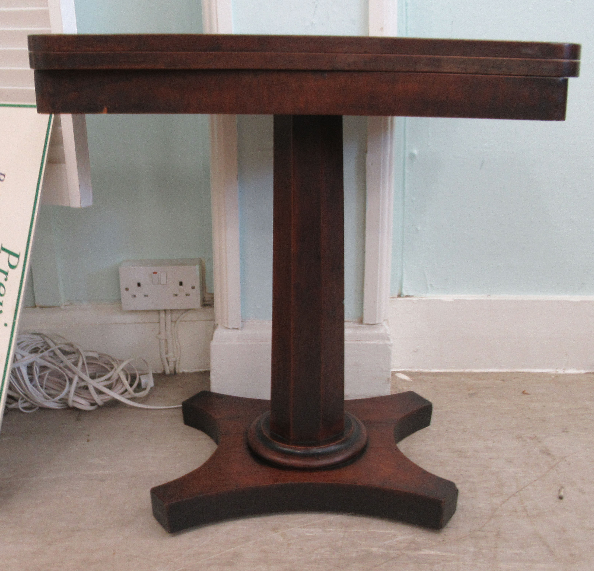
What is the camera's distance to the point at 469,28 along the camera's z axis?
118cm

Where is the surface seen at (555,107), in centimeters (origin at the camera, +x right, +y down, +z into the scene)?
(30, -20, 66)

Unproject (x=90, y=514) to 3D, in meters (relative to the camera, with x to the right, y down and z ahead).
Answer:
(-0.30, 0.34, 0.85)

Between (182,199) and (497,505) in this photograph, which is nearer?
(497,505)

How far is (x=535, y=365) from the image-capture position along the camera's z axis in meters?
1.34

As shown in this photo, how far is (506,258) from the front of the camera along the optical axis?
1309mm

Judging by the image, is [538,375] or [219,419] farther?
[538,375]

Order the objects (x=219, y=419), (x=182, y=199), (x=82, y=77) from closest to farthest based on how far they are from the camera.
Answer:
(x=82, y=77), (x=219, y=419), (x=182, y=199)

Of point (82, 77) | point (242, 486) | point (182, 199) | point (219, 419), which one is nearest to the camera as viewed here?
point (82, 77)

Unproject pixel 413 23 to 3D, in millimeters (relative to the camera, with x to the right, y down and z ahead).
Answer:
(236, -528, 1170)

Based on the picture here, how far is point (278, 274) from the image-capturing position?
0.87 meters

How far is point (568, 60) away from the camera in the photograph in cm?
65

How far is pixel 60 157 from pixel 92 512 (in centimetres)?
59

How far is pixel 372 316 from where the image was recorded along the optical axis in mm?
1188

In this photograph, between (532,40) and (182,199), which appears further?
(182,199)

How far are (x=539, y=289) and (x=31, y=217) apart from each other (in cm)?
107

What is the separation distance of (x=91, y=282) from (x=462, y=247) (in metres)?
0.83

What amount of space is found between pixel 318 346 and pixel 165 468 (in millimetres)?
347

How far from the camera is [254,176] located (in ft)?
3.70

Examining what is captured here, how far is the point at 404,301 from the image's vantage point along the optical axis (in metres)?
1.31

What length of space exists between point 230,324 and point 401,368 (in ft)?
1.41

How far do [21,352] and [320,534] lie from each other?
0.72m

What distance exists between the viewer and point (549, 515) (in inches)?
33.4
